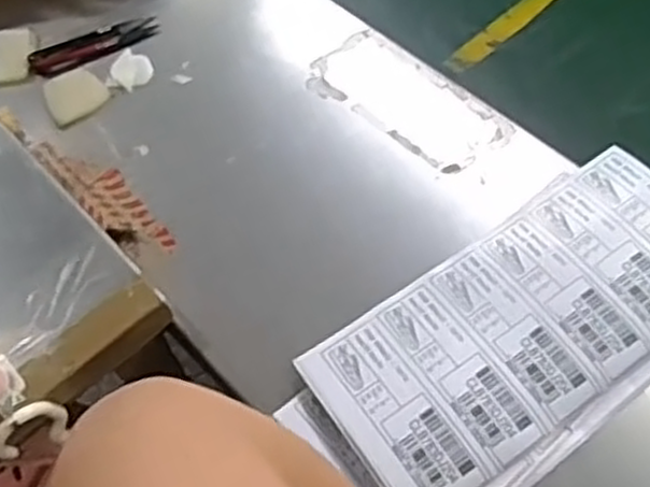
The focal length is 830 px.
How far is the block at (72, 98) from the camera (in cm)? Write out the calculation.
Edge pixels: (47, 109), (102, 80)
Physical span ≈ 4.8 cm
Span in pixels = √((102 − 47)² + (109 − 80)²) = 62 px
Distance = focal length × physical span / span in pixels = 830 × 4.8 / 62 = 64.3 cm
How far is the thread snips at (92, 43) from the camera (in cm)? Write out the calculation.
Edge pixels: (28, 68), (158, 23)
Physical span ≈ 11.0 cm
Span in pixels = √((158 − 28)² + (68 − 23)²) = 138 px
Distance = focal length × physical span / span in pixels = 830 × 11.0 / 138 = 66.2 cm
